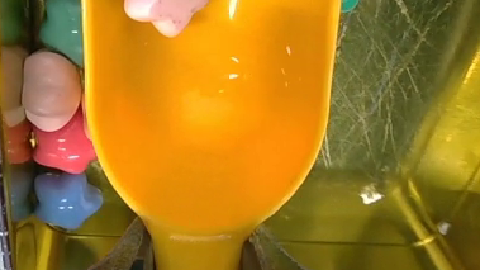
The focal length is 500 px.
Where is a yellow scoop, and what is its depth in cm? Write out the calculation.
Pixel: (207, 117)
Edges: (95, 146), (315, 158)
Span in pixels = √((315 - 95)² + (158 - 146)²) = 220 px
True span ≈ 5.7 cm
Distance from the camera = focal length × true span / span in pixels = 500 × 5.7 / 220 = 13.0 cm
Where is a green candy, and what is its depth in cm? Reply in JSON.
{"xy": [61, 28], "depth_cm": 13.6}
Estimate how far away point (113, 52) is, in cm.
13.1
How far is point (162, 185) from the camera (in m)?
0.129
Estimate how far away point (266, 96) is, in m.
0.137
